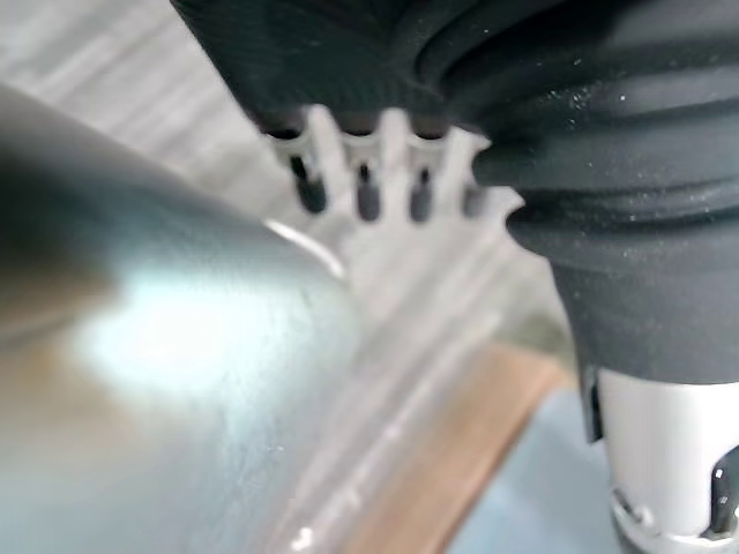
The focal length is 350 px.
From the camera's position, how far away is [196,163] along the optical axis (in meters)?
0.528

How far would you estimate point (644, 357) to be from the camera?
75 millimetres

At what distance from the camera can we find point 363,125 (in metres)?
0.125

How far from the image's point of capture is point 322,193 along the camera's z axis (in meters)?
0.186

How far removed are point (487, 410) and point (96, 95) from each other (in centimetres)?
74.6

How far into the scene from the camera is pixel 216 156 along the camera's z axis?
0.536m

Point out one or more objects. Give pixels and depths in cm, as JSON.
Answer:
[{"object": "grey striped floor", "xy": [140, 69], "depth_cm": 51.2}]

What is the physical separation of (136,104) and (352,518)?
738mm

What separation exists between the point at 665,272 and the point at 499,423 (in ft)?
1.765

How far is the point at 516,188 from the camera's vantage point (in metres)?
0.075

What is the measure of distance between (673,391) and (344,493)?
63.5 cm

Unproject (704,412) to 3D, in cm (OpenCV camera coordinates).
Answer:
(6.7, 2.6, 7.2)

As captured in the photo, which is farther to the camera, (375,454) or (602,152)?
(375,454)

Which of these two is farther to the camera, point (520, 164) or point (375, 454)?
point (375, 454)

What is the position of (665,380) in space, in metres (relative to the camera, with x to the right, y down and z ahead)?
(0.060, 0.020, 0.075)

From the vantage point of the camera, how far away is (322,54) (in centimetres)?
8.3

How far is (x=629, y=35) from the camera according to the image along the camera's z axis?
4.4cm

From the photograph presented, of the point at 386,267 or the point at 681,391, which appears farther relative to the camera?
the point at 386,267
